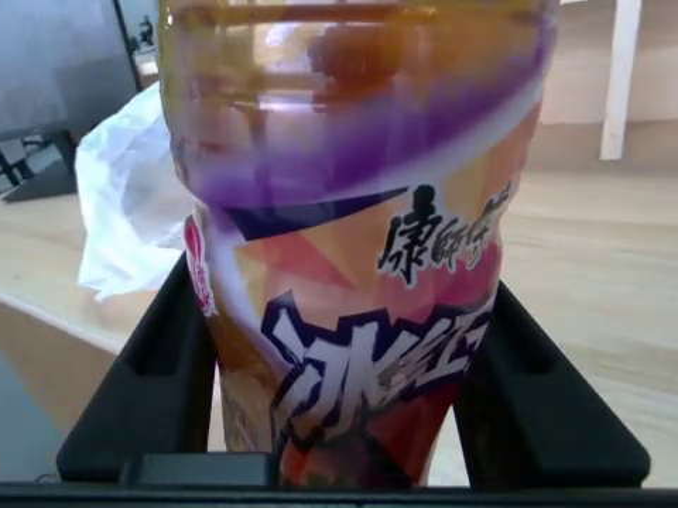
**Question:** Tell me the distance from the viewpoint to the point at <229, 359>.
Options: 175 millimeters | 356 millimeters | 86 millimeters
**Answer:** 86 millimeters

**Question:** need distance the point at <109, 321> to the bottle seen at <358, 242>
Options: 180 millimeters | 472 millimeters | 764 millimeters | 292 millimeters
**Answer:** 472 millimeters

**Question:** camera to the bottle seen at <358, 242> distance pls
Options: 140 millimeters | 293 millimeters | 67 millimeters | 32 millimeters
**Answer:** 67 millimeters

**Question:** Depth reading at the point at <517, 432>?
Options: 572 millimeters | 290 millimeters | 147 millimeters | 74 millimeters
**Answer:** 74 millimeters

**Question:** Depth reading at the point at <100, 161>?
Options: 578 millimeters | 351 millimeters
**Answer:** 578 millimeters

**Question:** Which object has the greater depth, the point at <260, 476> or the point at <656, 370>?
Options: the point at <260, 476> | the point at <656, 370>
**Answer:** the point at <656, 370>

**Question:** Which is nearest the camera out of the point at <109, 321> and the point at <384, 282>?
Options: the point at <384, 282> | the point at <109, 321>
**Answer:** the point at <384, 282>

**Question:** How far apart, point to point, are the point at <229, 359> and the point at <260, 476>?
Options: 3 millimeters | 7 millimeters | 30 millimeters | 14 millimeters
**Answer:** 30 millimeters

